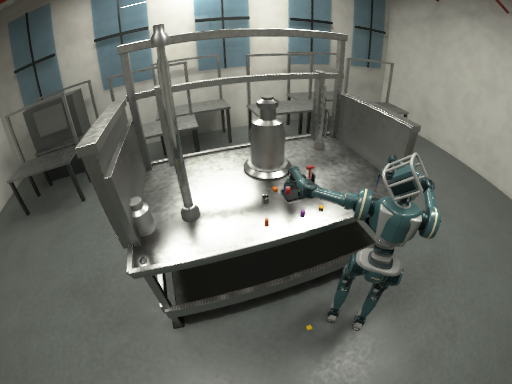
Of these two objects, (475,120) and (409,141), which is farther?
(475,120)

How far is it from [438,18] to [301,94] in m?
3.985

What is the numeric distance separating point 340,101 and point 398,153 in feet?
3.172

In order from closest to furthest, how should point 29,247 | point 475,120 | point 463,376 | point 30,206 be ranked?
point 463,376, point 29,247, point 30,206, point 475,120

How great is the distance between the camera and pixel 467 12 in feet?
9.103

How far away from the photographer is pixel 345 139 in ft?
8.623

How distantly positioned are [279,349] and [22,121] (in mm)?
6345

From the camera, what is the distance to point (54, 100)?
320.1 centimetres

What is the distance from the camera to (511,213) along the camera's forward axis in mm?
2758

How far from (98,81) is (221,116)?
9.056 ft

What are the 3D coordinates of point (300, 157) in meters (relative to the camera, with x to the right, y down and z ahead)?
(0.442, -0.343, 2.407)

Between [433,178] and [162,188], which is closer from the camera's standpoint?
[162,188]

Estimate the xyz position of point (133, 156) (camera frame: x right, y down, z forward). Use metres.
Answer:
(-0.985, -0.285, 1.802)

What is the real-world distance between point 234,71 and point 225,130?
1313 mm

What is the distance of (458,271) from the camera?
2.107 m

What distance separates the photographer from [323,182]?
80.45 inches

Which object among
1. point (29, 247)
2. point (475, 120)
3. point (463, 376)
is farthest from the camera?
point (475, 120)

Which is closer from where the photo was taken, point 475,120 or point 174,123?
point 174,123

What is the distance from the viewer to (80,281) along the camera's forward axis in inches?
85.51

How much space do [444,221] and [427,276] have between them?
1165 mm

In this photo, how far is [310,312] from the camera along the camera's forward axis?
78.29 inches

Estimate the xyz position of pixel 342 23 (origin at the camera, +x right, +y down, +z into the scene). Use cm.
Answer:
(209.0, -407.2, 473.7)

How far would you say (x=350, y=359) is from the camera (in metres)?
1.584
